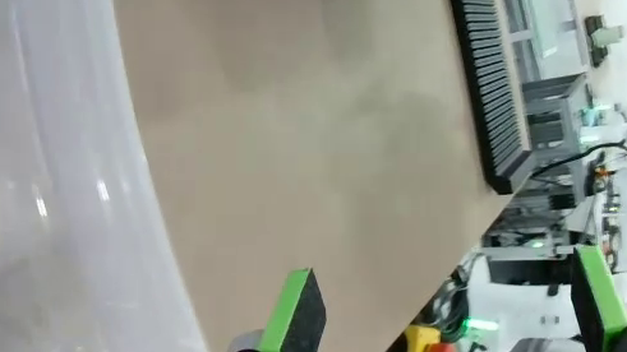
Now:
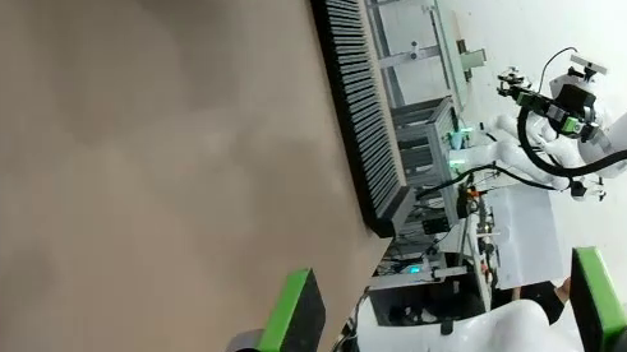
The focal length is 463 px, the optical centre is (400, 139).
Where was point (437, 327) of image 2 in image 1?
[544, 288]
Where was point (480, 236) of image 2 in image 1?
[605, 216]
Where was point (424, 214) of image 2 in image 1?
[552, 190]
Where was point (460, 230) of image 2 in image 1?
[586, 208]
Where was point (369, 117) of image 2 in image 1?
[496, 82]
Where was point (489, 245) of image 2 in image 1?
[614, 226]
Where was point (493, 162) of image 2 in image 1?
[622, 141]
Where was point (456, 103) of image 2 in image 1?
[591, 80]
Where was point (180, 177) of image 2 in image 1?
[319, 116]
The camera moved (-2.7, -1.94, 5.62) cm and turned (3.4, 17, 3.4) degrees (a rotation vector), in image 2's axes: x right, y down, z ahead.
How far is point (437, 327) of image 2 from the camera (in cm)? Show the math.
In image 1: (544, 288)
Lens distortion: too large to triangulate
Depth by eye: about 86.2 cm
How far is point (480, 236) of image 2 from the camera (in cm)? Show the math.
In image 1: (605, 216)
Lens distortion: too large to triangulate
Depth by eye: about 280.1 cm
